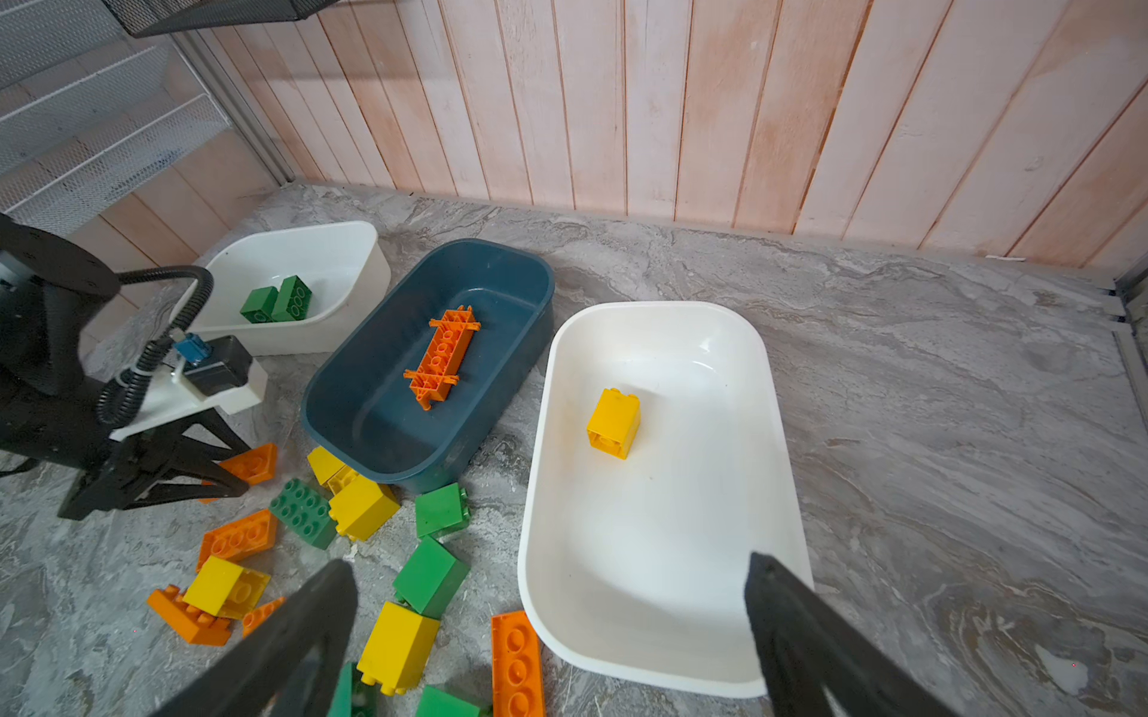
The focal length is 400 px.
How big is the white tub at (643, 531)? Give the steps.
True span ≈ 24.7 cm
Opposite edges: (649, 683), (703, 302)
Apparent span = √((703 - 649)² + (683 - 302)²) = 385 px
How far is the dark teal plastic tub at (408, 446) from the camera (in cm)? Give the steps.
True span ≈ 25.1 cm
Opposite edges: (357, 470), (506, 247)
Apparent span = √((506 - 357)² + (470 - 247)²) = 268 px
Distance from the camera = focal length × true span / apparent span = 400 × 25.1 / 268 = 37.5 cm
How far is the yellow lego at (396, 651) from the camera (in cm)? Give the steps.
True span ≈ 4.1 cm
Opposite edges: (368, 640), (425, 663)
Apparent span = √((425 - 368)² + (663 - 640)²) = 61 px
Distance from the camera = focal length × true span / apparent span = 400 × 4.1 / 61 = 26.9 cm
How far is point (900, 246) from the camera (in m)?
0.435
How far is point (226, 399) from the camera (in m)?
0.297
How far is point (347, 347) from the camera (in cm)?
39.0
